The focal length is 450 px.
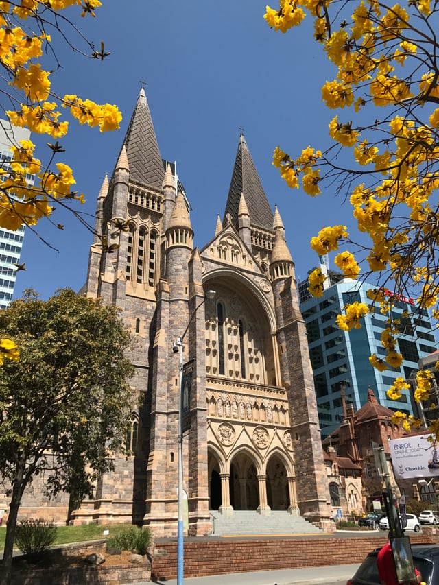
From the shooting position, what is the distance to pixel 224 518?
2502 cm

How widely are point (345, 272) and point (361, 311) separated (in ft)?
1.92

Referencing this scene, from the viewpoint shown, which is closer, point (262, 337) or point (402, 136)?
point (402, 136)

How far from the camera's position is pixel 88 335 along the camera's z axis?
15.5m

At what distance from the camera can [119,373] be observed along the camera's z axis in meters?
16.4

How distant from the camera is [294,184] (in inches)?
204

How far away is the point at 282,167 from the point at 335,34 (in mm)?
1410

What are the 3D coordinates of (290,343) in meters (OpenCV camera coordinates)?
(5.31, 3.80, 33.41)

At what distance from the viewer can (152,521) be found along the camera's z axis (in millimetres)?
23078

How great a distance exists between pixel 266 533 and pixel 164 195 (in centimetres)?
2680

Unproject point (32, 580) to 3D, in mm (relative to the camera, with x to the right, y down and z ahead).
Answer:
(-5434, 8375, 12984)

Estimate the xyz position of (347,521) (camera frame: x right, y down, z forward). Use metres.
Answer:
(10.91, 19.54, 38.09)

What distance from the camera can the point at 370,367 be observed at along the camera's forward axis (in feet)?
220

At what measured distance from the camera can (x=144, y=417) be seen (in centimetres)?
2848

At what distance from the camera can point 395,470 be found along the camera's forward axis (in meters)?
41.3

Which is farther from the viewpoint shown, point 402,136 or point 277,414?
point 277,414

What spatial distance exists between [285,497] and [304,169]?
98.5 feet

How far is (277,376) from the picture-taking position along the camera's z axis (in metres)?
33.2

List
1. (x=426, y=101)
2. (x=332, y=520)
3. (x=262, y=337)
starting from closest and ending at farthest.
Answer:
(x=426, y=101), (x=332, y=520), (x=262, y=337)

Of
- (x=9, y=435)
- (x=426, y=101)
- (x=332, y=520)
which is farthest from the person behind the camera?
(x=332, y=520)

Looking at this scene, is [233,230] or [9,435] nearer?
[9,435]

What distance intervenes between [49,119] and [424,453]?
4329cm

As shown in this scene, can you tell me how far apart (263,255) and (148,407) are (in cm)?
2038
